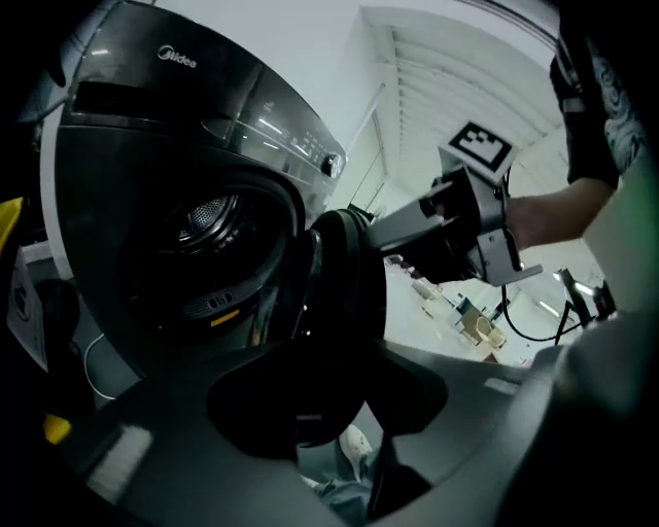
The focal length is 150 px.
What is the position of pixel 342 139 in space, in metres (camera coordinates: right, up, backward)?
(0.150, 1.401, -1.479)

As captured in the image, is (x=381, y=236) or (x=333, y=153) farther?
(x=333, y=153)

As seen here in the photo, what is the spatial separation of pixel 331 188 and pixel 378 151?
3526 mm

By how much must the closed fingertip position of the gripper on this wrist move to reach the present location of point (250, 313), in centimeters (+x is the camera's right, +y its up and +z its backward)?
(-26.8, -11.4, -36.2)

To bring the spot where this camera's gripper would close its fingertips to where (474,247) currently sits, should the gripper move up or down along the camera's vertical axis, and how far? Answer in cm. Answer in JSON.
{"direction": "up", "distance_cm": 6.9}

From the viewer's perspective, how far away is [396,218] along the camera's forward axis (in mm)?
136

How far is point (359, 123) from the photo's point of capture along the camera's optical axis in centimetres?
149.9

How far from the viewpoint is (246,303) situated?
18.02 inches

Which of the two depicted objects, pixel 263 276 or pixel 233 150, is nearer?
pixel 233 150

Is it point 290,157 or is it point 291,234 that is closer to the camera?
point 290,157

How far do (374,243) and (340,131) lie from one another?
184.1 centimetres

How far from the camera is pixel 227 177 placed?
0.612 ft

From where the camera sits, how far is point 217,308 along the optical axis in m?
0.376

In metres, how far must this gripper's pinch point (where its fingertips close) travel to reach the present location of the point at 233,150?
0.258

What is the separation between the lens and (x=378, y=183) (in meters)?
4.426

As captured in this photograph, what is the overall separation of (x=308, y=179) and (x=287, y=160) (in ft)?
0.296

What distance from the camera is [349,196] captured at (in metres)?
3.192

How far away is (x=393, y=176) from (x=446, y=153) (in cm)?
602.4

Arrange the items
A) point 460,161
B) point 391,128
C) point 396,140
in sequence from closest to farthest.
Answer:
1. point 460,161
2. point 391,128
3. point 396,140

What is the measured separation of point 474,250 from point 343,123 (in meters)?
1.878

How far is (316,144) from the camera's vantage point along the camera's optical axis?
283 mm

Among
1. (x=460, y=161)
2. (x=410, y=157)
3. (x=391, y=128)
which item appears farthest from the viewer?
(x=410, y=157)

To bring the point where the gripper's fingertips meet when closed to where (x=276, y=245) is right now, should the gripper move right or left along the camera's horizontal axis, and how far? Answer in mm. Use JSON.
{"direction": "left", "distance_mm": 185}

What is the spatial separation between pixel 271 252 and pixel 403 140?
12.679ft

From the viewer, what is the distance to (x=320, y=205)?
468 millimetres

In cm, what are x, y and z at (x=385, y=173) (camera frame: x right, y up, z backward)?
(182.0, 290.2, -444.1)

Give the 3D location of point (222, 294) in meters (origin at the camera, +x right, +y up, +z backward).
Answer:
(-0.316, -0.094, -0.406)
